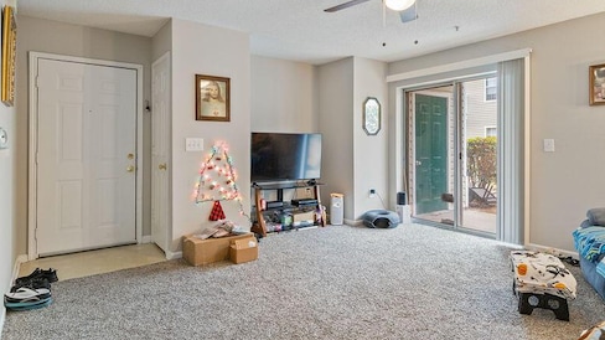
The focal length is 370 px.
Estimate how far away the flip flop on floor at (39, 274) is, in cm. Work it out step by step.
Edge pixels: (16, 279), (58, 280)
True size ≈ 35.1 cm
Apparent size = √((58 − 16)² + (280 − 279)²) = 42 px
Depth = focal length × true size / apparent size = 370 × 35.1 / 42 = 309.2 cm
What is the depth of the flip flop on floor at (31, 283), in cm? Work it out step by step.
Edge pixels: (13, 284), (50, 283)
True size ≈ 28.9 cm
Apparent size = √((50 − 13)² + (284 − 283)²) = 37 px
Depth = focal length × true size / apparent size = 370 × 28.9 / 37 = 289.0 cm
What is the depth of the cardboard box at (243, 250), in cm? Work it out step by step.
Edge pixels: (229, 250), (258, 250)
True size ≈ 29.1 cm
Apparent size = 258 − 229 = 29 px
Depth = focal length × true size / apparent size = 370 × 29.1 / 29 = 371.3 cm
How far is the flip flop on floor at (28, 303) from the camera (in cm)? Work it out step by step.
Edge pixels: (4, 304), (51, 302)
True size ≈ 31.8 cm
Apparent size = √((51 − 4)² + (304 − 302)²) = 47 px
Depth = focal length × true size / apparent size = 370 × 31.8 / 47 = 250.3 cm
